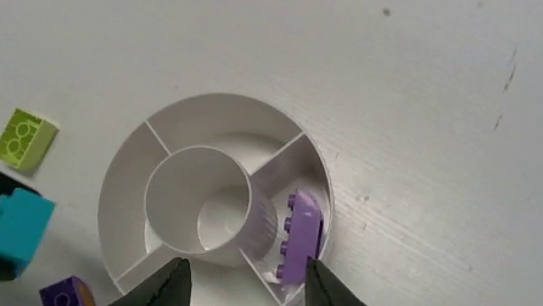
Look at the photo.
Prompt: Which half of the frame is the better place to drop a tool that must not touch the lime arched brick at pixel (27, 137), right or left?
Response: right

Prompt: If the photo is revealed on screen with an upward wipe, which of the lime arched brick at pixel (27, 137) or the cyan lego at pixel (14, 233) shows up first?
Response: the cyan lego

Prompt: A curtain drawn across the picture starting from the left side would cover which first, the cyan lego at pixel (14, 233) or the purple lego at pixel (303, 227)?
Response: the cyan lego

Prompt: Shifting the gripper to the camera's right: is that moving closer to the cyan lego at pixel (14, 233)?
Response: no

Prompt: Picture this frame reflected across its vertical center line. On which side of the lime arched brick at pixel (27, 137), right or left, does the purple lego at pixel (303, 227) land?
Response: left

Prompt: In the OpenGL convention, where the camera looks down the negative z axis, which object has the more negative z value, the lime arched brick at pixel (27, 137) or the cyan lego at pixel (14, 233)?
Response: the lime arched brick

